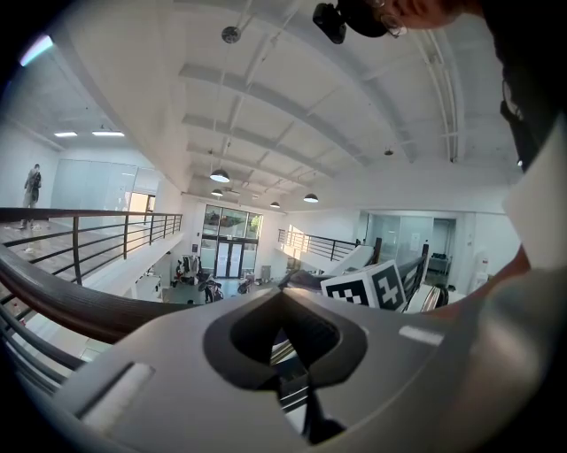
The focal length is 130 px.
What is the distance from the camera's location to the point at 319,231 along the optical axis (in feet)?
19.14

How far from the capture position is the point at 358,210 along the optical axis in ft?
14.28

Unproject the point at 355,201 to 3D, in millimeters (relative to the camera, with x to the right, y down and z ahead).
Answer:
(2453, -868, 4153)

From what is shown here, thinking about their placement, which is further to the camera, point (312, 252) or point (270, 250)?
point (270, 250)

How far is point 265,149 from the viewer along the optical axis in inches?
143.26

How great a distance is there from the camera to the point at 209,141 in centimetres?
356.8

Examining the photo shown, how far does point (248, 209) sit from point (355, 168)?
570.1 cm

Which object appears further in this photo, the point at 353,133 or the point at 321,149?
the point at 321,149

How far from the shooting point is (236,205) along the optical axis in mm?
7264

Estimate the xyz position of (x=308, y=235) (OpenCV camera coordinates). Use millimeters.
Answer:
(1181, 388, 5948)

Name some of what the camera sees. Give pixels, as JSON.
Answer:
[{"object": "handrail", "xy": [62, 302]}]

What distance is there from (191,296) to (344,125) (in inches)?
322.37

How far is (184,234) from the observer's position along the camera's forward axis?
19.938 ft

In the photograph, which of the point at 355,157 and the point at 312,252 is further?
the point at 312,252

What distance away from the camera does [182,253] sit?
19.865ft

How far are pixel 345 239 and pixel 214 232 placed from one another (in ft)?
21.26

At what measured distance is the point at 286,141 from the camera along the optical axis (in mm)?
3541

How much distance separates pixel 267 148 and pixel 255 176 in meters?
2.48
